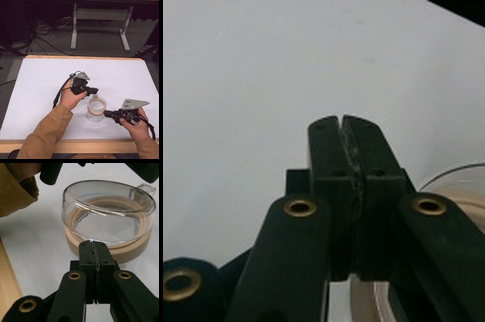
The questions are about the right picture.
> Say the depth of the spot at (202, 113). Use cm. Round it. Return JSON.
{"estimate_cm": 24}
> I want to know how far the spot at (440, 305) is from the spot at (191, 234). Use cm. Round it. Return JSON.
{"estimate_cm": 16}
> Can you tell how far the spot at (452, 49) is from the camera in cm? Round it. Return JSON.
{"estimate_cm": 37}
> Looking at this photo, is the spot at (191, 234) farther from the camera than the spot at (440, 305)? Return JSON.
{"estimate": true}
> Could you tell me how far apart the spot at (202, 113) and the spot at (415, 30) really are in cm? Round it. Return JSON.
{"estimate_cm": 24}
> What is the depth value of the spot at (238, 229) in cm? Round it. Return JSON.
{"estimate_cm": 21}
